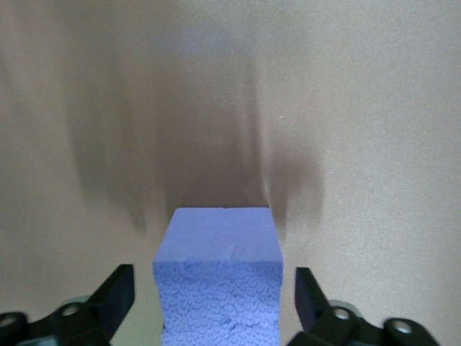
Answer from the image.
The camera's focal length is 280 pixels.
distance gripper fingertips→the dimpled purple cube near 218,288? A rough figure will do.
~47 mm.
